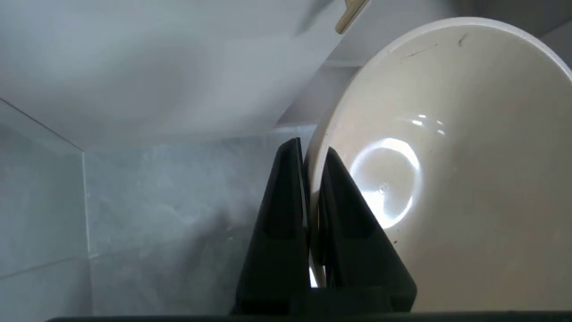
> Find the depth of the spot at pixel <370, 189>.
16.0 centimeters
> Is it the spot at pixel <139, 61> or the spot at pixel <218, 266> that's farther from the camera?
the spot at pixel <218, 266>
> Quick one: the spot at pixel <103, 74> nearer the lens than the spot at pixel <499, 73>?
no
> Tell me: the spot at pixel <230, 287> or the spot at pixel <81, 202>, which is nearer the camera?
the spot at pixel <81, 202>
> Distance between the spot at pixel <218, 266> and the spot at pixel <139, 61> please
57.2 centimeters
> Judging from the image, how far is the spot at pixel <499, 73> from the spot at pixel <81, 202>?
75.8 centimeters
